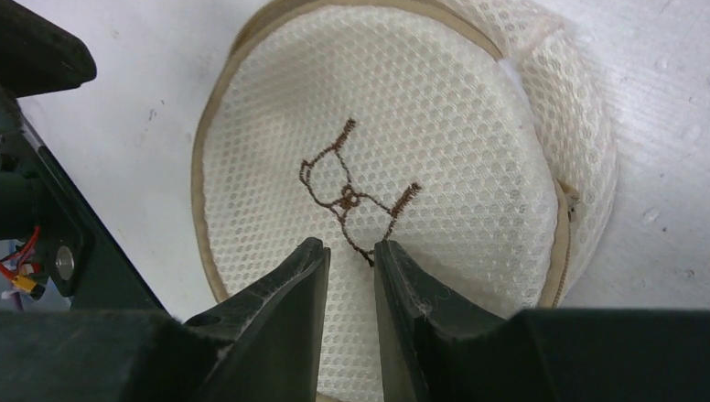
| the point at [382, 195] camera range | 15.4 centimetres |
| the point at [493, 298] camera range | 13.0 centimetres |
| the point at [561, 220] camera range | 12.4 centimetres |
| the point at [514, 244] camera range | 12.5 centimetres |
